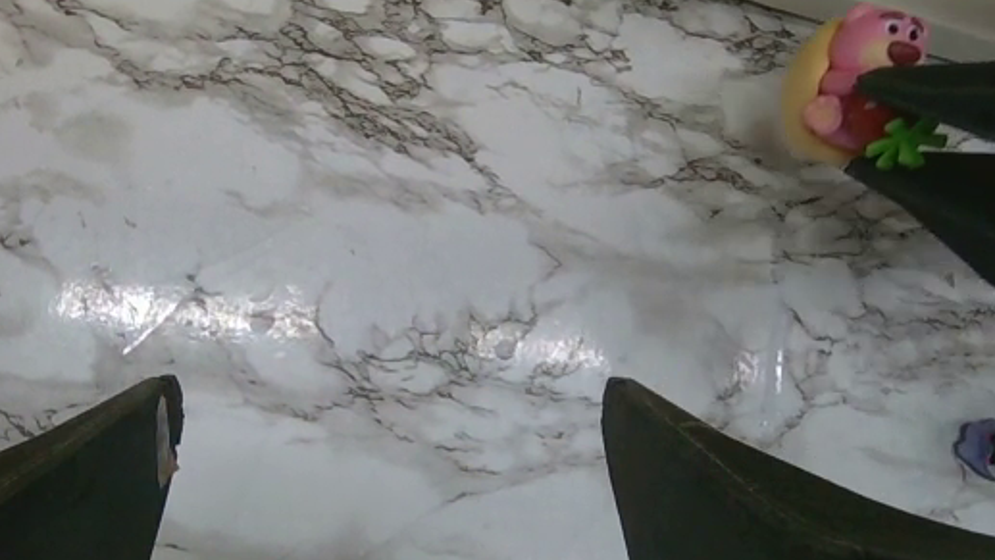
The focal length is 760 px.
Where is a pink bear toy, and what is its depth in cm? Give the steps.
Position in the image: (874, 35)
Edge pixels: (831, 145), (894, 10)
Span in the image = √((894 − 831)² + (145 − 10)²) = 149 px
Real span ≈ 5.5 cm
Depth = focal length × real span ÷ span in the image = 760 × 5.5 ÷ 149 = 28.1 cm
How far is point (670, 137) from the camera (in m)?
0.357
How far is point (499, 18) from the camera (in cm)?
34.9
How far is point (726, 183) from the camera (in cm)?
36.0
